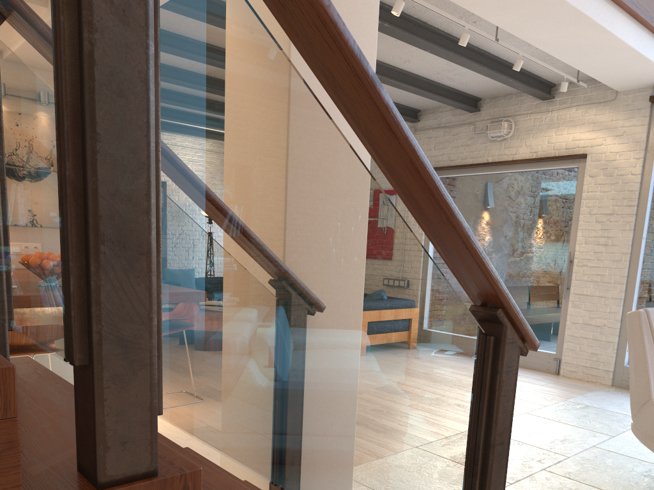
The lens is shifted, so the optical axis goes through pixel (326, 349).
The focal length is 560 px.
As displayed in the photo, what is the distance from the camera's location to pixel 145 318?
0.77 meters

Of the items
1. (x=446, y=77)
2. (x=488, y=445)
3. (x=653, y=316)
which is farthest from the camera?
(x=446, y=77)

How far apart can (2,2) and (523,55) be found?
187 inches

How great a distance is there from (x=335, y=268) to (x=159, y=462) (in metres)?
0.46

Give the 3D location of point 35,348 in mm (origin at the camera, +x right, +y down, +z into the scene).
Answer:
(-1749, 0, 3341)

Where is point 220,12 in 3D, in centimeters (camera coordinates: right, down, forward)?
(-16, -49, 81)

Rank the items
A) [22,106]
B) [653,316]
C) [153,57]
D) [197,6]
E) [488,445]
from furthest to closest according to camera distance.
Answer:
[653,316] → [488,445] → [197,6] → [153,57] → [22,106]

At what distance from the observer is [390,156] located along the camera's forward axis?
1101mm

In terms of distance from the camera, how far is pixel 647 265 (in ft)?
17.7

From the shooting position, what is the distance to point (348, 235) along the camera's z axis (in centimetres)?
105

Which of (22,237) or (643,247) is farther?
(643,247)

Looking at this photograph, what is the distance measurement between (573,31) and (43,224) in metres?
4.45

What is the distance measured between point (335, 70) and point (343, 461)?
740 millimetres

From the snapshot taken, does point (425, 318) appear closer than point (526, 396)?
Yes

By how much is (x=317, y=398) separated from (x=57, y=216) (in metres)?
0.55

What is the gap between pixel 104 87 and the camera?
688mm

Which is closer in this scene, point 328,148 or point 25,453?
point 25,453

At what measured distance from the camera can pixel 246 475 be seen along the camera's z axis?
247cm

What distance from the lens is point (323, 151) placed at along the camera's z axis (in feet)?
3.21

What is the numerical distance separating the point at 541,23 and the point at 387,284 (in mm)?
3723

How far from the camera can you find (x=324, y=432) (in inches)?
43.1

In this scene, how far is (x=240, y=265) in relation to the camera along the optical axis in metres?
0.90

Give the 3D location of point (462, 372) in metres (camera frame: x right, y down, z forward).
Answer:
(0.33, 0.06, 1.38)
